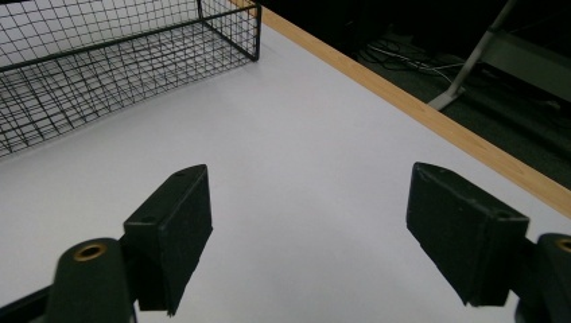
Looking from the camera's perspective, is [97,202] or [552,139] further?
[552,139]

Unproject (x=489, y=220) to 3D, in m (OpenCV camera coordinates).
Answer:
(0.046, 0.013, 0.066)

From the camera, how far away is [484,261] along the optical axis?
0.068 metres

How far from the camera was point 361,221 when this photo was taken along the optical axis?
26.8cm

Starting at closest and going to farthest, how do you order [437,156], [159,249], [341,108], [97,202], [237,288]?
[159,249]
[237,288]
[97,202]
[437,156]
[341,108]

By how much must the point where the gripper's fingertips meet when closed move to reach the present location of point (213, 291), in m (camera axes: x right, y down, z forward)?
(-0.061, 0.089, 0.102)

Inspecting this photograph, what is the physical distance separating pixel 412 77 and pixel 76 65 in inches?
68.07

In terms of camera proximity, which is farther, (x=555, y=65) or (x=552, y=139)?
(x=552, y=139)

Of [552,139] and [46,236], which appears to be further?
[552,139]

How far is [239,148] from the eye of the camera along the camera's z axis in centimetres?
30.6

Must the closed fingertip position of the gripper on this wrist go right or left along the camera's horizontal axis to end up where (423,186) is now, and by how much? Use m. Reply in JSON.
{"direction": "right", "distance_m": 0.034}

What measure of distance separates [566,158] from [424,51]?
976mm

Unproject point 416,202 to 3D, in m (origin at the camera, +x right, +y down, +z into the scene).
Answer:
(0.043, 0.013, 0.095)

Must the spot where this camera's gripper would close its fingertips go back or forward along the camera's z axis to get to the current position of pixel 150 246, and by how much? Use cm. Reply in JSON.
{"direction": "back", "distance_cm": 4.8}

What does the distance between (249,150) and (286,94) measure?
4.20 inches

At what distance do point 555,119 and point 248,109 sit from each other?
2.025 metres

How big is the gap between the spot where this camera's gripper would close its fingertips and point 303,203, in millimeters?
164

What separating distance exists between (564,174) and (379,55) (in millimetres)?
1113

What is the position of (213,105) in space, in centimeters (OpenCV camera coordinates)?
(-8.4, -6.5, 34.5)

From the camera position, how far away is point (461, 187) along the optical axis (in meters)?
0.079

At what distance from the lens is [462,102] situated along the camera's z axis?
160.9 cm

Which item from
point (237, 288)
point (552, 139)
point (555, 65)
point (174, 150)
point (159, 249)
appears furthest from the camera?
point (552, 139)

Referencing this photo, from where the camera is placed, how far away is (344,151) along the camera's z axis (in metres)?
0.323

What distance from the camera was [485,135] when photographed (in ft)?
4.766

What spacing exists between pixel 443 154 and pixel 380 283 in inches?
7.36

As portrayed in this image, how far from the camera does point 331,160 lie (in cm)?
31.2

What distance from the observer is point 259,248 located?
0.239 meters
